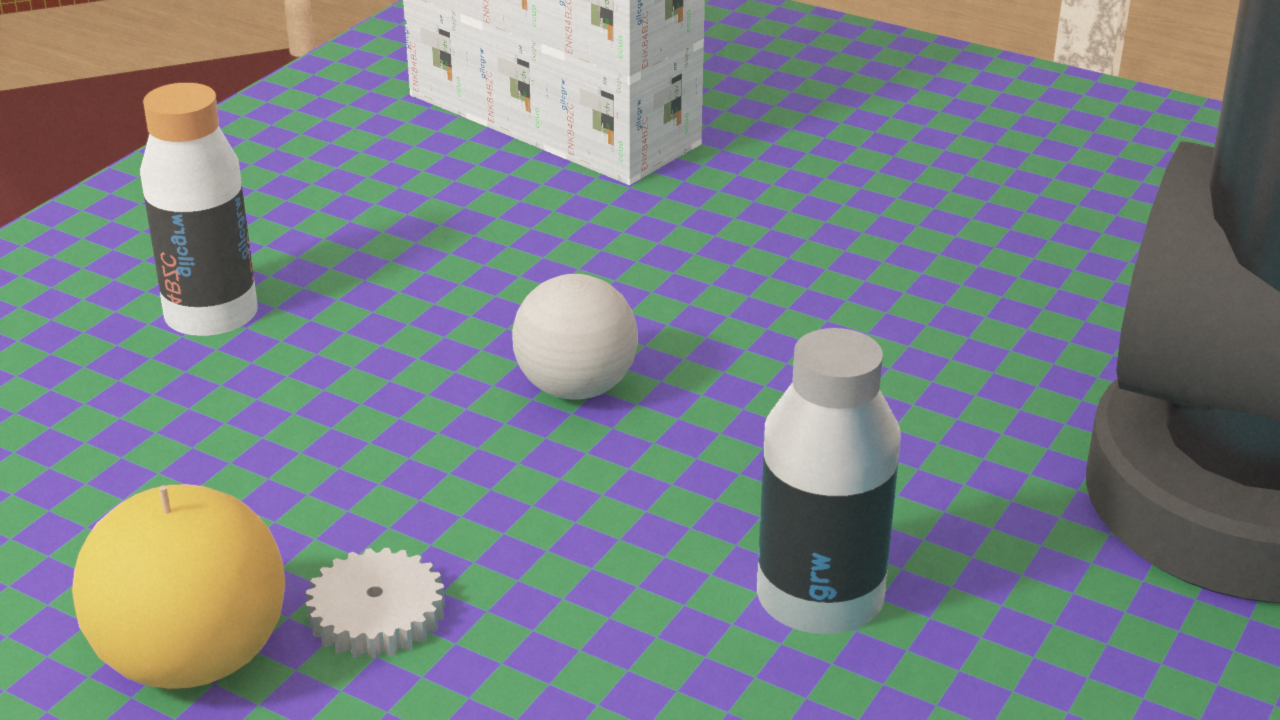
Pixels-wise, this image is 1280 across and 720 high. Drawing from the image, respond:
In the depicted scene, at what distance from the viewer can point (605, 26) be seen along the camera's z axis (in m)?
0.921

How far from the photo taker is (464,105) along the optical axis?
3.335 ft

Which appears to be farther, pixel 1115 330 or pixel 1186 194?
pixel 1115 330

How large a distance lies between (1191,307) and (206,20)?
2850 mm

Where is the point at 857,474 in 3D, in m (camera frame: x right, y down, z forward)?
(0.074, 0.039, 0.643)

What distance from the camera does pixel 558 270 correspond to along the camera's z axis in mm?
891

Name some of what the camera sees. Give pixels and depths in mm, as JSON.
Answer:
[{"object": "gear", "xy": [375, 603], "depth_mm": 681}]

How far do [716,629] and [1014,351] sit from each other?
0.228 m

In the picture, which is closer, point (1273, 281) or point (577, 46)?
point (1273, 281)

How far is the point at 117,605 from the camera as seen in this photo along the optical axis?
2.037 ft

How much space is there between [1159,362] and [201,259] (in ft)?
1.335

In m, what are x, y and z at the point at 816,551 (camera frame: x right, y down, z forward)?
(0.062, 0.067, 0.662)

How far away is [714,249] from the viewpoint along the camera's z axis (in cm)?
90.8

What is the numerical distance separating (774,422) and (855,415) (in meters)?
0.031

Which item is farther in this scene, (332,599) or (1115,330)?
(1115,330)

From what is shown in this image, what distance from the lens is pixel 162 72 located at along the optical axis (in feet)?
6.754

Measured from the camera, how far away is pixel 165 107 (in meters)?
0.794

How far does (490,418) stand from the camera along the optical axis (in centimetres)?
79.2
